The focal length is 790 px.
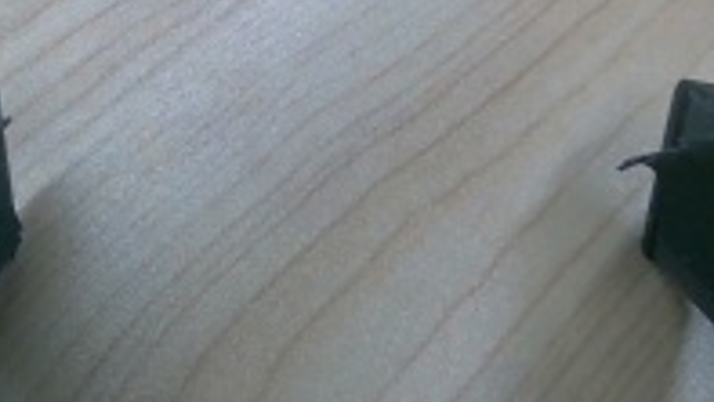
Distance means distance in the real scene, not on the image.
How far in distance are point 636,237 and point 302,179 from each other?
1.74 inches

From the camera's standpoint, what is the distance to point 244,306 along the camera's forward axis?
0.323 feet

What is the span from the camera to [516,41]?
11.6 centimetres

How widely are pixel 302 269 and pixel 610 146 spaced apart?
0.046 metres

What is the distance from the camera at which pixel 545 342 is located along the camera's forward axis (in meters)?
0.101

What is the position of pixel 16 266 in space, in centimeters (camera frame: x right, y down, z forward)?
(-4.3, 0.8, 9.6)

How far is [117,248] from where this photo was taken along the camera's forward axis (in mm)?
99

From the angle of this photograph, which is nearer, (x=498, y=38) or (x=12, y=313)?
(x=12, y=313)

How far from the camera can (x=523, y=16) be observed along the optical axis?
11.7 cm

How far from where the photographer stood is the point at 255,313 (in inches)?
3.87

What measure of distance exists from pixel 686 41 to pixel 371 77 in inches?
1.84

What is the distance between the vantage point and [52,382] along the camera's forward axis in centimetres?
9.3

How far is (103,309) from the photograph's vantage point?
0.096 meters

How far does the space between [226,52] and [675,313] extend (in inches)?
2.69

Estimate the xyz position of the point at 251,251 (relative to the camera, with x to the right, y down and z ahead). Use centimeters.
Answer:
(-1.4, 0.6, 10.1)

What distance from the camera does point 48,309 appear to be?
95 mm

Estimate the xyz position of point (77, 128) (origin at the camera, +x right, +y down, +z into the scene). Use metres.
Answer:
(-0.038, -0.010, 0.103)

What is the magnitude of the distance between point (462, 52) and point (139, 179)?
49 millimetres

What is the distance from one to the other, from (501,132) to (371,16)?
0.083 feet
